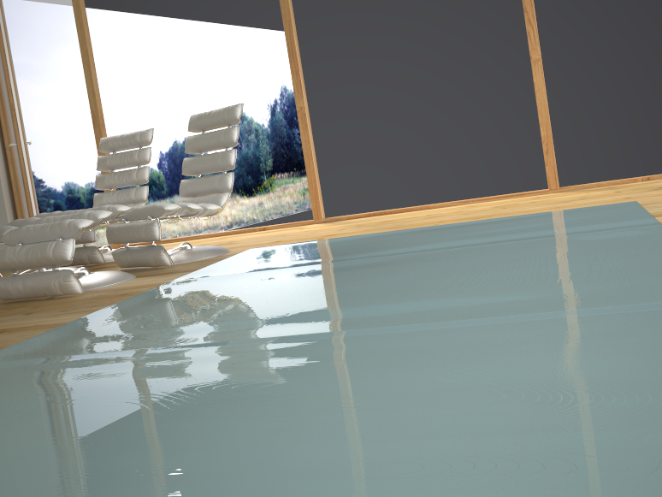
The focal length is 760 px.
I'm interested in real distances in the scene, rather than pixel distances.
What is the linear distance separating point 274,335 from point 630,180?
4.01m

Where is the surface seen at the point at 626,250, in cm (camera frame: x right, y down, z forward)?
(110, 1, 281)

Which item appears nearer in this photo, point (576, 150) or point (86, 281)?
point (86, 281)

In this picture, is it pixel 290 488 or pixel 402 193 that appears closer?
pixel 290 488

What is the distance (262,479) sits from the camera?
1274 mm

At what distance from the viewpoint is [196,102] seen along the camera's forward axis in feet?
20.9

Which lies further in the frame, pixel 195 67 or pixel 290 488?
pixel 195 67

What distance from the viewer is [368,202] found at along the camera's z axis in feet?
20.0

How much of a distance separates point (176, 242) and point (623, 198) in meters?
3.70

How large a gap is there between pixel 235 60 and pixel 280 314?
404 centimetres

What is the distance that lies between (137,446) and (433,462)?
0.62 metres

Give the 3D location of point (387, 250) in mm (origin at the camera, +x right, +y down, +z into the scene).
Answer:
(287, 8, 3882)

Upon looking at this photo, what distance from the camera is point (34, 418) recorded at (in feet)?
6.08

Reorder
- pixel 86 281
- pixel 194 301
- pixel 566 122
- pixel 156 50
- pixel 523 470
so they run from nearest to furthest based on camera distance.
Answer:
pixel 523 470, pixel 194 301, pixel 86 281, pixel 566 122, pixel 156 50

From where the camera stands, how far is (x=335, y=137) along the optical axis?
6.07 metres

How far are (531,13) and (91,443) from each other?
4851 millimetres

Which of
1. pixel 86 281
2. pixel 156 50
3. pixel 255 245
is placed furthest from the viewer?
pixel 156 50

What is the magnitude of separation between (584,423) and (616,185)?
4602 millimetres

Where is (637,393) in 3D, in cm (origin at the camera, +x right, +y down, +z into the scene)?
(55, 26, 137)

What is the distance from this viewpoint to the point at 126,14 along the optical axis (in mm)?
6432

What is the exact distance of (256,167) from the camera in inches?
248

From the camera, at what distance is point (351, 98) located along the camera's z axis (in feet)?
19.6

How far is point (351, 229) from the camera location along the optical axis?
5.27 m
